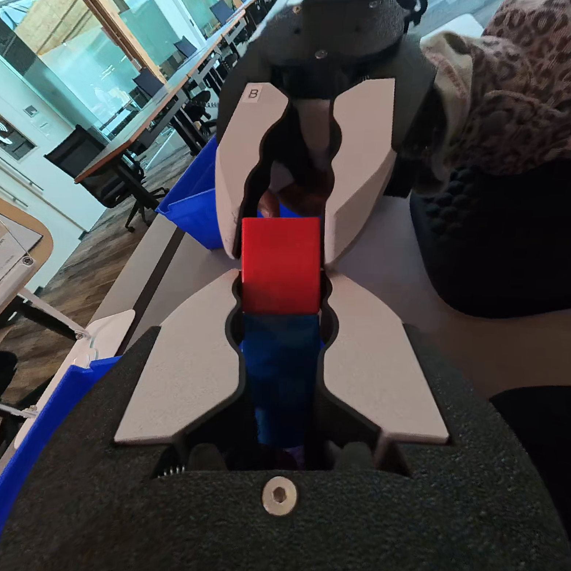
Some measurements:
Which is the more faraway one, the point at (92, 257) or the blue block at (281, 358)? The point at (92, 257)
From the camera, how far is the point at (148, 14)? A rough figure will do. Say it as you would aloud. Four hundred ninety-nine centimetres
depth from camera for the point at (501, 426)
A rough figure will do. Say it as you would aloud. Six centimetres
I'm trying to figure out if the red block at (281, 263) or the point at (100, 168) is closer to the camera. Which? The red block at (281, 263)
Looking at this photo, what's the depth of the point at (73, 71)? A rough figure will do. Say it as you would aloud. Four hundred forty-five centimetres
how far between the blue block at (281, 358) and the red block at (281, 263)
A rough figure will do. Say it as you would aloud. Four centimetres
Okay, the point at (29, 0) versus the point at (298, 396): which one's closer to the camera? The point at (298, 396)
